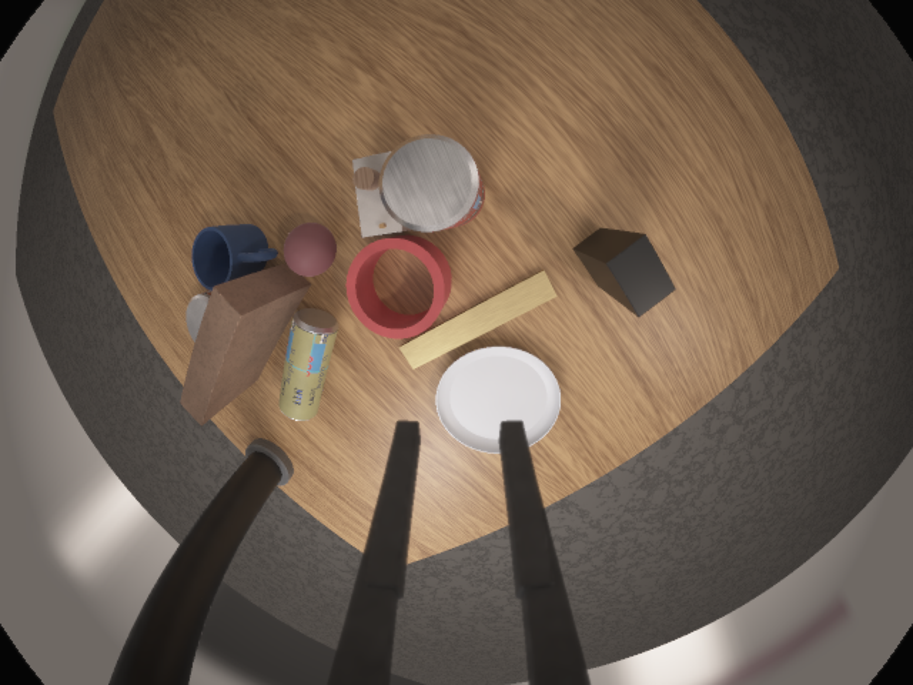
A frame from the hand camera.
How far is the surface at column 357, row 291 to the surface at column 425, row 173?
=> 0.15 metres
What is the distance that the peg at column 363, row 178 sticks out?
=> 0.02 metres
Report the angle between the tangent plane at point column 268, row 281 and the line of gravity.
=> 0°
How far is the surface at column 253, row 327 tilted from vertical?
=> 0°
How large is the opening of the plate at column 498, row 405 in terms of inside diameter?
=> 0.14 metres
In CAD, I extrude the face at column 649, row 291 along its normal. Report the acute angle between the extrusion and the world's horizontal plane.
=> 90°
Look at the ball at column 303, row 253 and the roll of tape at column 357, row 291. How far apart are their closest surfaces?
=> 0.03 metres
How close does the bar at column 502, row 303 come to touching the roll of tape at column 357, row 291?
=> 0.01 metres
